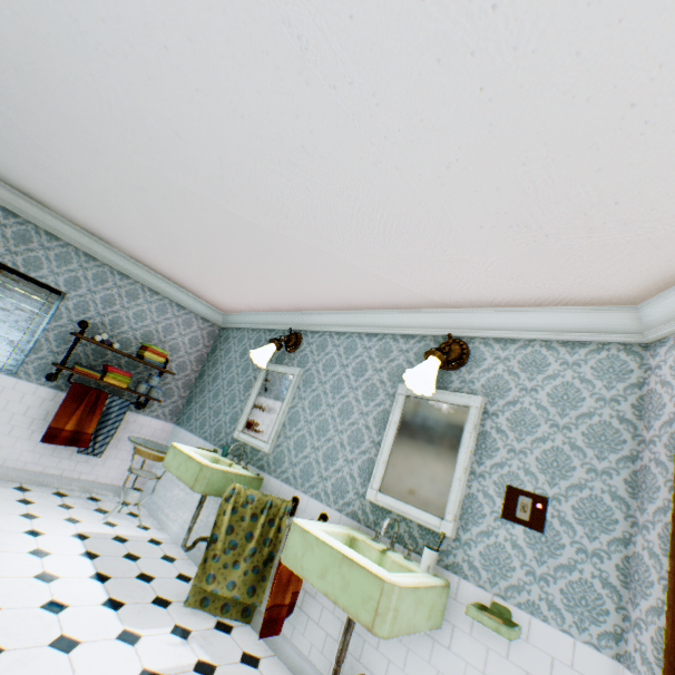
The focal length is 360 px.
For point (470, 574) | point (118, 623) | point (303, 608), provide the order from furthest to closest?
point (303, 608) > point (118, 623) > point (470, 574)

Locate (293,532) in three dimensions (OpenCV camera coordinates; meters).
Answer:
(-0.30, 1.34, 2.44)

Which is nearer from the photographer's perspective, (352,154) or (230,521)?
(352,154)

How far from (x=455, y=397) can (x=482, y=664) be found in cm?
166

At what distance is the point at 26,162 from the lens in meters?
3.44

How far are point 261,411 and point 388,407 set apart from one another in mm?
1840

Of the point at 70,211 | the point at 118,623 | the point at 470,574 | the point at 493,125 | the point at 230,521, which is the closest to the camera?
the point at 493,125

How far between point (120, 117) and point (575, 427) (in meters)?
3.67

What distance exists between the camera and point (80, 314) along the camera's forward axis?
4.78m

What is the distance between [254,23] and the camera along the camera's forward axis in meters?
1.52

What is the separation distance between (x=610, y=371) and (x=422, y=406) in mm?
1343

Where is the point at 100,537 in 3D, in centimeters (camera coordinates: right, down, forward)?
(-254, 214, 378)

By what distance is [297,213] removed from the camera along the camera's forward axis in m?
2.71

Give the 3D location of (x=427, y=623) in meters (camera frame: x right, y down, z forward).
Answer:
(0.53, 1.71, 2.15)

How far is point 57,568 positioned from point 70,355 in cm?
258

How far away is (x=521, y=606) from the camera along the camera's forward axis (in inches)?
84.7

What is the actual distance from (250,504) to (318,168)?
2945mm

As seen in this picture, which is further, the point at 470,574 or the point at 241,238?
the point at 241,238

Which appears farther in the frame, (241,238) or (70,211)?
(70,211)

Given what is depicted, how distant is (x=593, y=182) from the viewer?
5.55 feet

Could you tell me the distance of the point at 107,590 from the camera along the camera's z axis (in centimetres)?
293

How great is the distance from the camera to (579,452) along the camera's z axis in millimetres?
2309

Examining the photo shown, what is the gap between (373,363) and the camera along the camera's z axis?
3701 mm
